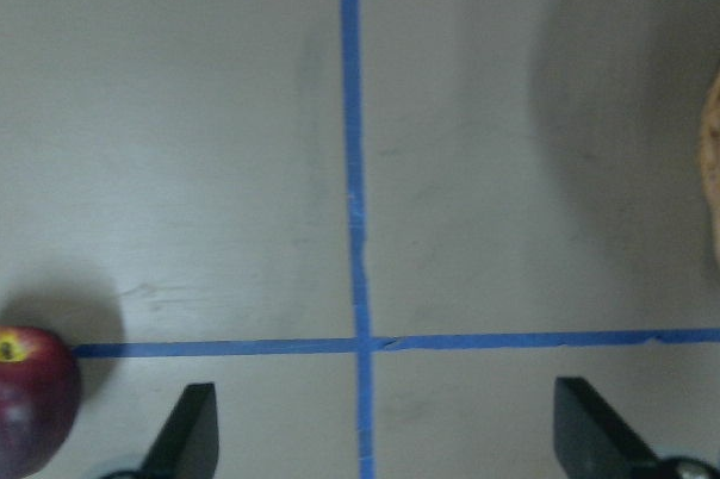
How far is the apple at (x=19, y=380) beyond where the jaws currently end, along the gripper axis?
5.2 in.
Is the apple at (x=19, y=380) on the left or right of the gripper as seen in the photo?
Left.
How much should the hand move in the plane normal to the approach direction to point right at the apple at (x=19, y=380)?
Left: 7.3 in; down: 2.3 in.
